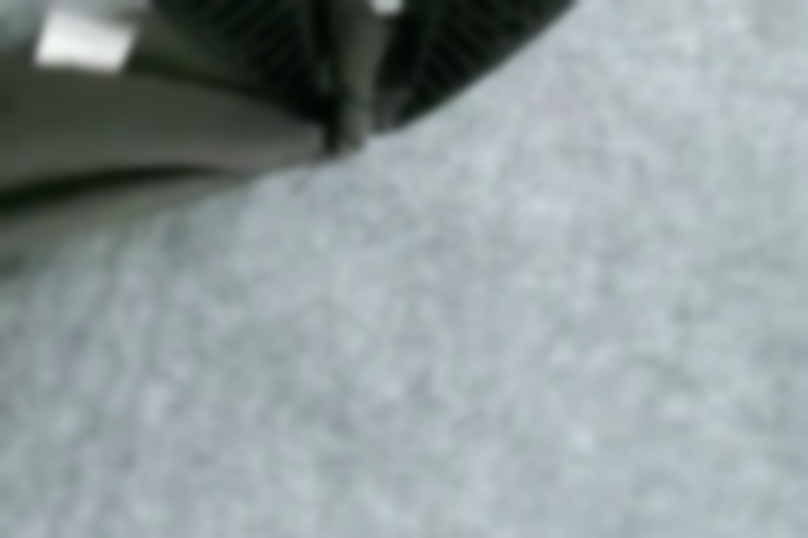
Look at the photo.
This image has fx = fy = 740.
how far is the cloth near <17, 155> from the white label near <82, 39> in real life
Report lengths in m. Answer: About 0.027 m
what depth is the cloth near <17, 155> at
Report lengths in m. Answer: About 0.139 m
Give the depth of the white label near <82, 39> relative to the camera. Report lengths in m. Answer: About 0.148 m
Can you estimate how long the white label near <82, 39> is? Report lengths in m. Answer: About 0.018 m
